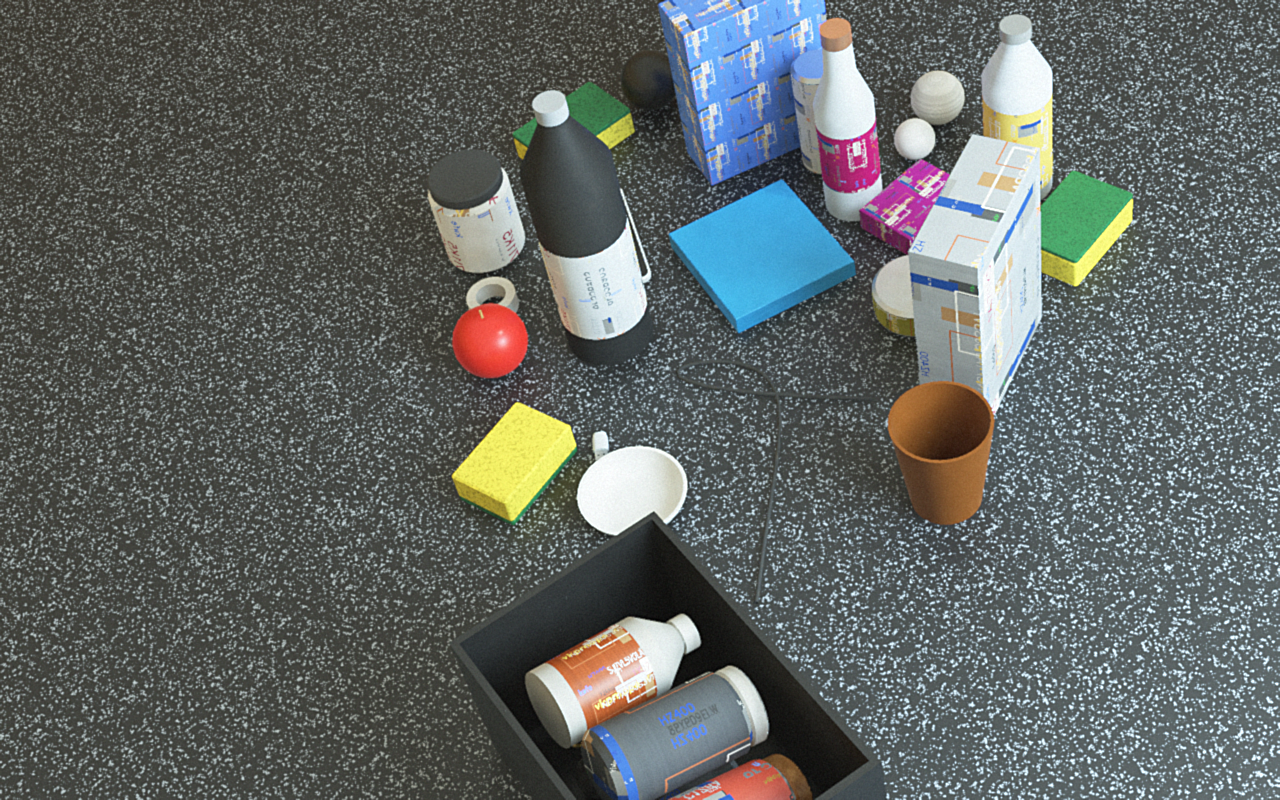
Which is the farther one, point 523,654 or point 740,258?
point 740,258

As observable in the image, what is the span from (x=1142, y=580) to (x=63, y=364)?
113.8 centimetres

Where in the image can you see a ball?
(937,97)

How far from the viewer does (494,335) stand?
6.212 ft

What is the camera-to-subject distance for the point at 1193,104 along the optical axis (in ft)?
6.654

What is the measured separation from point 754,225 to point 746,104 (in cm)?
13.0

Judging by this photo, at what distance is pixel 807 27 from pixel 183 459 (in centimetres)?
77.1

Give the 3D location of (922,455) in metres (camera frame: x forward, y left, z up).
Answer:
(1.755, -0.257, -0.051)

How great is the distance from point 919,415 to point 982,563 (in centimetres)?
14.2

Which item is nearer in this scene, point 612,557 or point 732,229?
point 612,557

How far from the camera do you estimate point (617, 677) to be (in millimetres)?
1502

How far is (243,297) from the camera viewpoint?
208.0 centimetres

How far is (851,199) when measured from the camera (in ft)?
6.487

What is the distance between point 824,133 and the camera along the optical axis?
192.1cm

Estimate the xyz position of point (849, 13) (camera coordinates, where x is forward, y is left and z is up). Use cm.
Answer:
(221.6, -24.1, 44.4)

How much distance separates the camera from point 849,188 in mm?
1965

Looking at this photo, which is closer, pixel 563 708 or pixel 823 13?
pixel 563 708

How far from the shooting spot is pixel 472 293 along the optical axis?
1.999 metres
